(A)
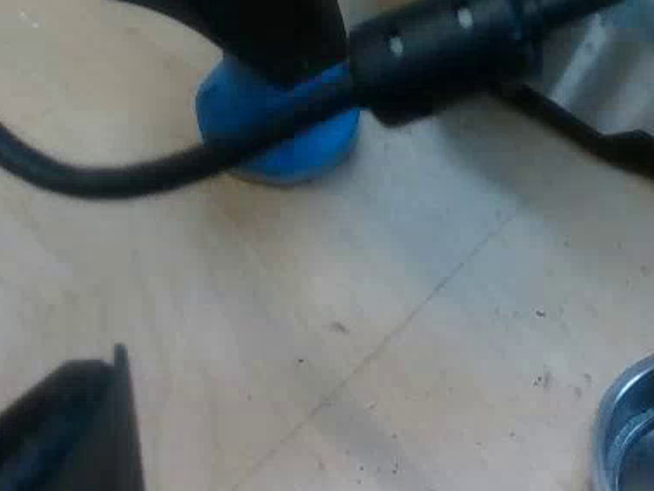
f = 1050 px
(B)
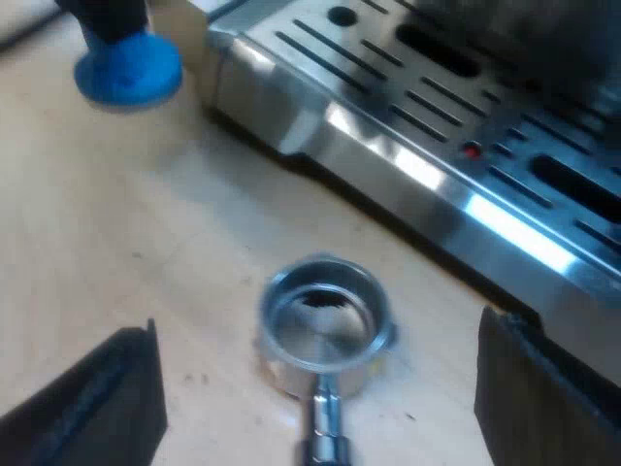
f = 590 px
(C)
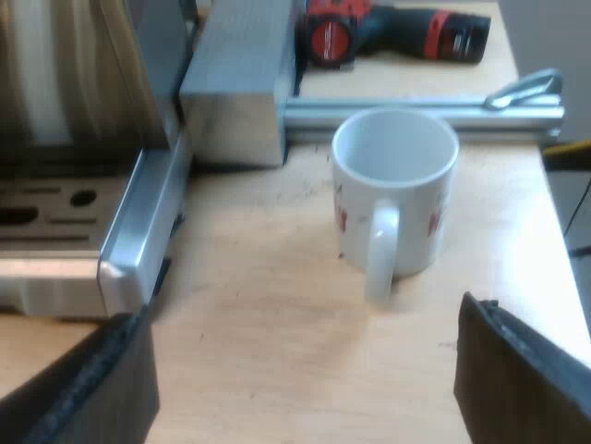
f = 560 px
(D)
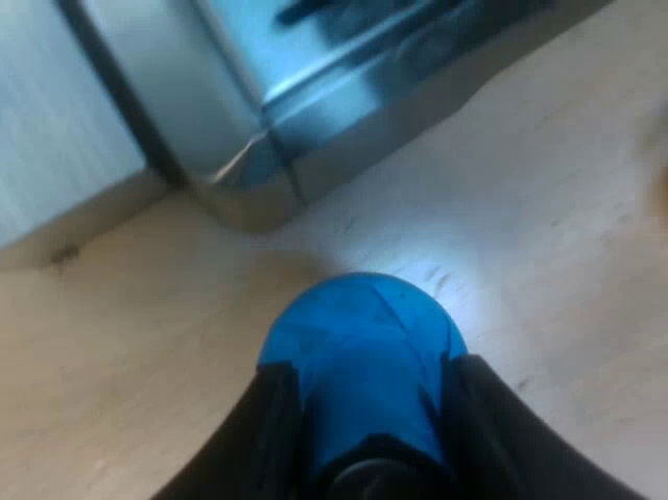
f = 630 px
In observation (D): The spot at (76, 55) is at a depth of 15.0 centimeters.
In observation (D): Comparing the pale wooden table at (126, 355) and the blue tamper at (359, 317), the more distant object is the pale wooden table.
